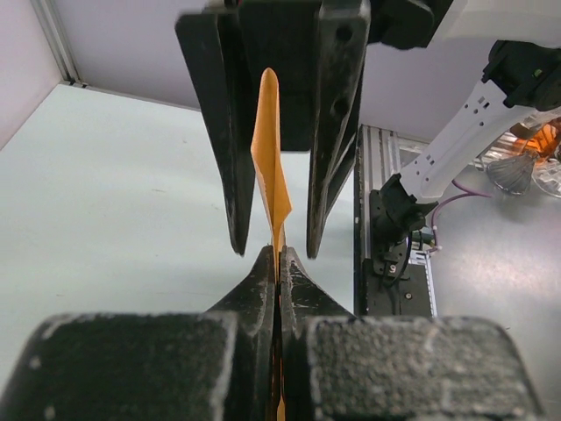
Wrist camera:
Looking at this photo, what's the depth of point x=202, y=224? Answer in m. No need to be exact. Answer in a sentence.
The distance from the camera to point x=202, y=224 is 0.64m.
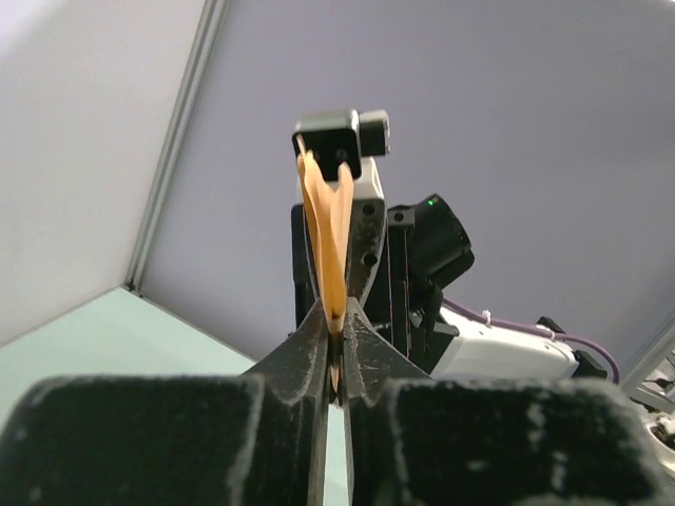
Looking at this photo, what's the depth of point x=441, y=54? Answer in m. No need to be exact. Answer in a sentence.
The distance from the camera to point x=441, y=54 is 0.73m.
